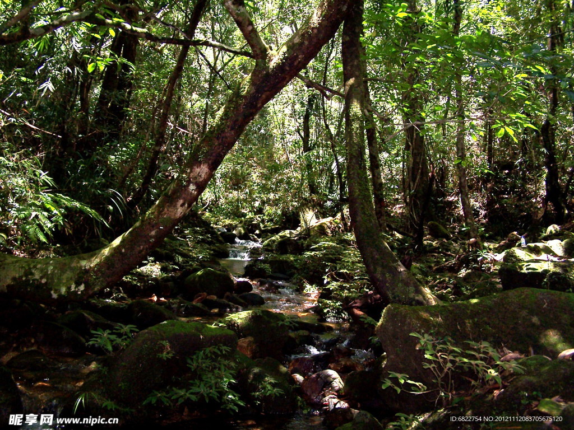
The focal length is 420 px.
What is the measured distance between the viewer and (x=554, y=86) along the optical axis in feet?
20.1

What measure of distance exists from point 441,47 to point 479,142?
1073cm

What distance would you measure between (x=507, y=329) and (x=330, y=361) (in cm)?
226

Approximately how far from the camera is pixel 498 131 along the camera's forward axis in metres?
4.20

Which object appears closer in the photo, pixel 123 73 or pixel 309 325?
pixel 309 325

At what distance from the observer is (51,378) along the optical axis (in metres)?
4.10

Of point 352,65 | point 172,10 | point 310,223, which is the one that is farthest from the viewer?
point 310,223

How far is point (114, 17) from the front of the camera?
181 inches

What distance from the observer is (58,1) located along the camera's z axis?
18.1 feet

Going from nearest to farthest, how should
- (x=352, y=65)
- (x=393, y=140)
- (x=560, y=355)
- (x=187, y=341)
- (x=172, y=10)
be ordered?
(x=560, y=355), (x=187, y=341), (x=352, y=65), (x=172, y=10), (x=393, y=140)

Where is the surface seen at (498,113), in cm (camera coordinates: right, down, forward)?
(250, -121, 502)

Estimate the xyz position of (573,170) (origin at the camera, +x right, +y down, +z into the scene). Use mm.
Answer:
(7365, -1145, 10883)

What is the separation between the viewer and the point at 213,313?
23.3 ft

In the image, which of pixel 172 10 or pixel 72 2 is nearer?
pixel 72 2

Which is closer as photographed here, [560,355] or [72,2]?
[560,355]

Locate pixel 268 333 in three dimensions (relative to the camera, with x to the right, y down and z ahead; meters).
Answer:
(-0.23, 1.53, 5.43)

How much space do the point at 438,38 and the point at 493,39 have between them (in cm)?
48

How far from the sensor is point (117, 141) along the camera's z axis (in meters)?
7.28

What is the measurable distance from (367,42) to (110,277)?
427cm

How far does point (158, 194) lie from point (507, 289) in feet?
20.0

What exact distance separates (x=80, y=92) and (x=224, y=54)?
19.1 feet

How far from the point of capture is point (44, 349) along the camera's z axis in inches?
185

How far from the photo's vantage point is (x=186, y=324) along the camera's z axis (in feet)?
14.2
